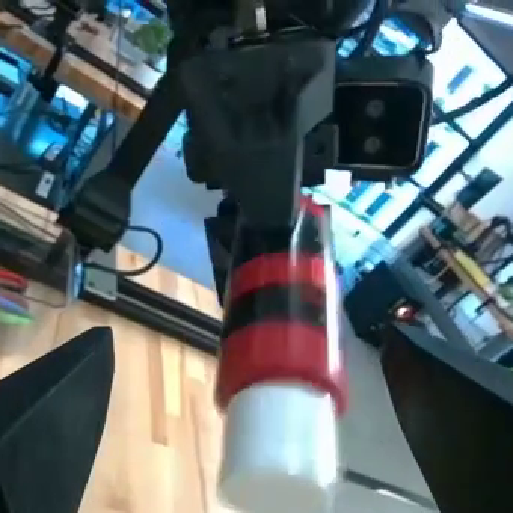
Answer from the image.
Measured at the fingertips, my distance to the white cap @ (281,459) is 23 millimetres.
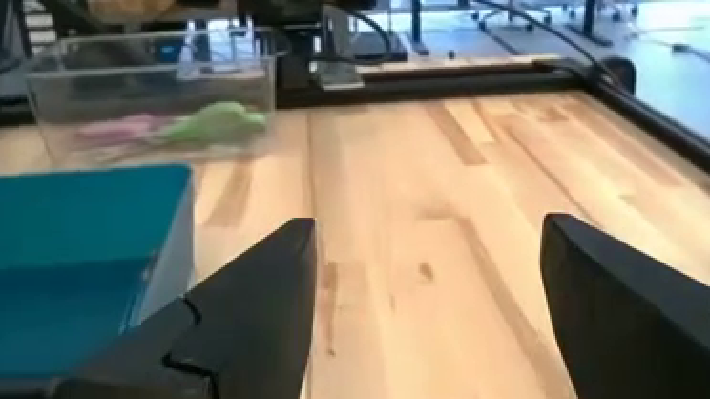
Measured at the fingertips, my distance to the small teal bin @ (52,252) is 411 millimetres.
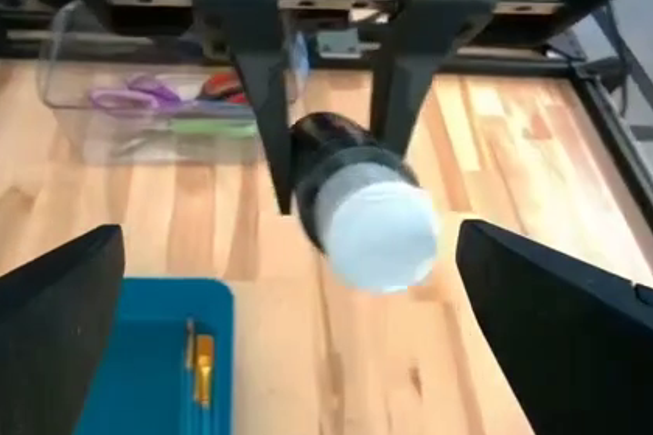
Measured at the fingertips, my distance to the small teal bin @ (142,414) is 344 millimetres.
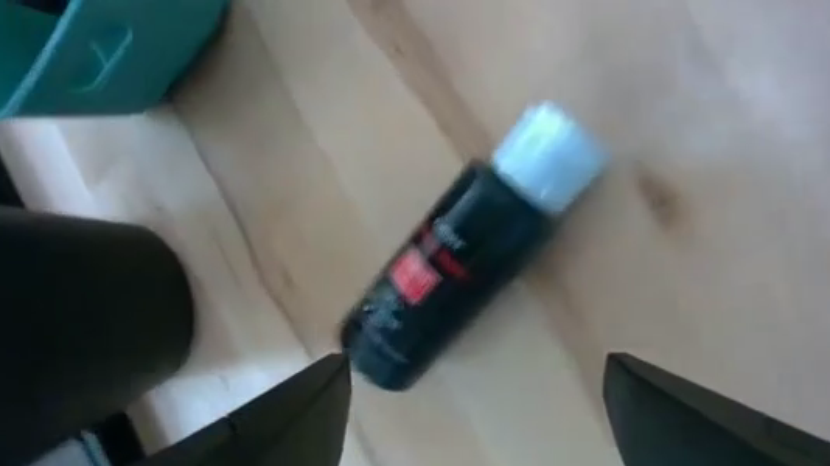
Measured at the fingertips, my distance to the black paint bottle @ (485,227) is 46 millimetres.
